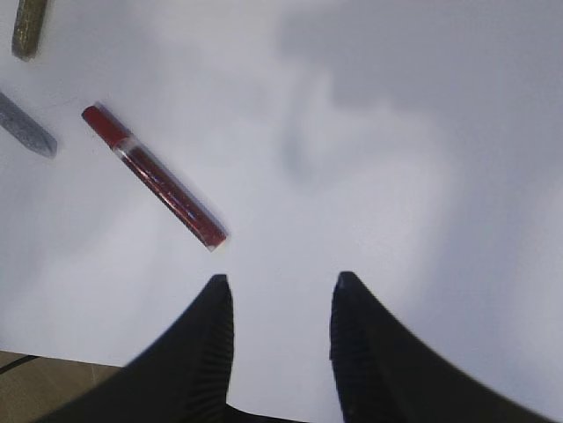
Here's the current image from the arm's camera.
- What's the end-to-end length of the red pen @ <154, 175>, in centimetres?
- 13.0 cm
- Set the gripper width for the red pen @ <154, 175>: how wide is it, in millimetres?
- 18 mm
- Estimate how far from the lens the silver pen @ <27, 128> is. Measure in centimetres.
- 32.3 cm
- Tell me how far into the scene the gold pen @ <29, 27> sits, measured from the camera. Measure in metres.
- 0.301 m
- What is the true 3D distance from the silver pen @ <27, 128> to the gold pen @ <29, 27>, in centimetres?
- 7.1 cm
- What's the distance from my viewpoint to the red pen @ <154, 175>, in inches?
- 11.6 in
